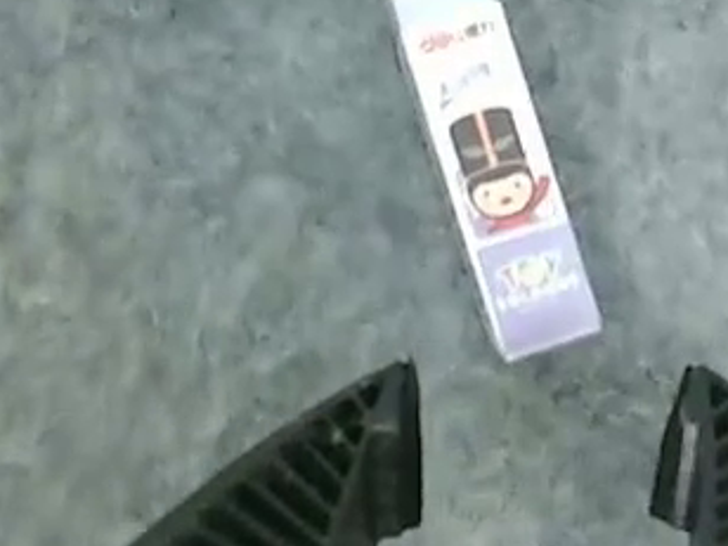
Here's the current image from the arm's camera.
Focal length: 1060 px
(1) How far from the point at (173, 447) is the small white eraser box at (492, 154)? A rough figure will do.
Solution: Somewhere around 7 centimeters.
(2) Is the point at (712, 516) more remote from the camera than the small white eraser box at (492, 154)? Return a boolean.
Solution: false
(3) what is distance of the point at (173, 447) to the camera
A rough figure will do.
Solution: It's 18 centimeters away.
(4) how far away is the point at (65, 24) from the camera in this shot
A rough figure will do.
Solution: Maybe 18 centimeters.
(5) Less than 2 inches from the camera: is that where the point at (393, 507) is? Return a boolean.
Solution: false
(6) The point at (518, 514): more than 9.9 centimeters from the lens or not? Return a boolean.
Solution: true
